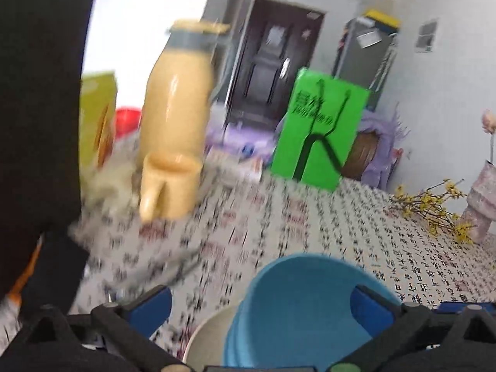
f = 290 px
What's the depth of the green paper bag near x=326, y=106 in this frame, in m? 0.63 meters
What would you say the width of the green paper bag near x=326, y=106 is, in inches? 7 inches
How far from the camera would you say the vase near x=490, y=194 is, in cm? 64 centimeters
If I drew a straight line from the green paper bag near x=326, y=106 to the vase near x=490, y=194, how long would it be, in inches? 21 inches
